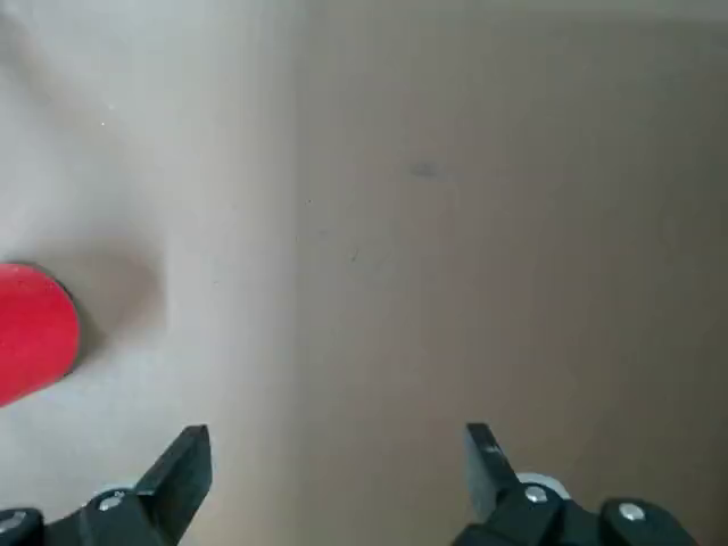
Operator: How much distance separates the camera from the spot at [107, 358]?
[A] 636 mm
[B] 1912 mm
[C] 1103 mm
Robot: [A]
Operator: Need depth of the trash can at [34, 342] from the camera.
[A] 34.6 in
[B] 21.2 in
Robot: [B]
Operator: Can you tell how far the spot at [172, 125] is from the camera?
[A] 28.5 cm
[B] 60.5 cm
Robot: [B]
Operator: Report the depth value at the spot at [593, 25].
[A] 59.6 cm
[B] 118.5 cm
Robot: [A]
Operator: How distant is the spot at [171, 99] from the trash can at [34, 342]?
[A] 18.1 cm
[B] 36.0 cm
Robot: [B]
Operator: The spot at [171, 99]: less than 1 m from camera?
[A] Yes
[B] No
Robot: [A]
